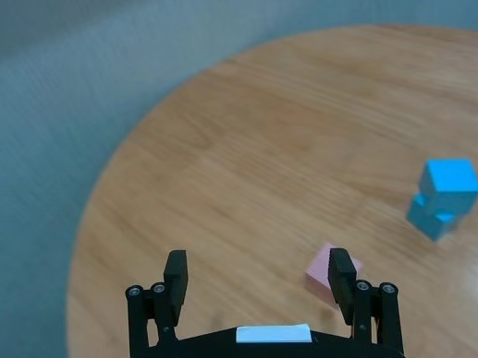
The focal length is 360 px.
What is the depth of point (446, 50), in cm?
45.0
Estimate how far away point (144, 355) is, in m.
0.107
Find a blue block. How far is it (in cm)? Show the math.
Location: (449, 184)
Edges: (450, 159), (450, 213)
Size in pixels = 213 - 159 = 54 px
True size: about 4.1 cm
Distance from the camera = focal length * true size / size in pixels = 360 * 4.1 / 54 = 27.3 cm
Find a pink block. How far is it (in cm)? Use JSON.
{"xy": [316, 276], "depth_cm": 25.7}
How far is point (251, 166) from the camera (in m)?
0.373
